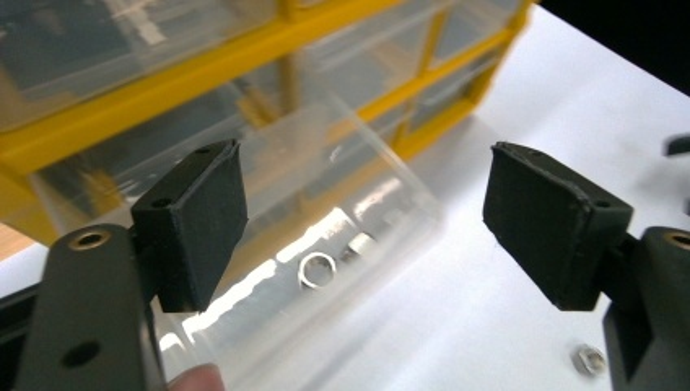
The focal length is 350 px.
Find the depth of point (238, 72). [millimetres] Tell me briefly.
Point (238, 72) sits 155 millimetres from the camera.
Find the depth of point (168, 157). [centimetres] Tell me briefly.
From the lens, point (168, 157) is about 24.6 centimetres away.
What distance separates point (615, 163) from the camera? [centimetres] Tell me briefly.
The z-distance from the camera to point (615, 163) is 42.0 centimetres.
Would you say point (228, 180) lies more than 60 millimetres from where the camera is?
yes
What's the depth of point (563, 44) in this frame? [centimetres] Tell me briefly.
From where the picture was taken, point (563, 44) is about 52.7 centimetres away.
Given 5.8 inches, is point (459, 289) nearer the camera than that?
no
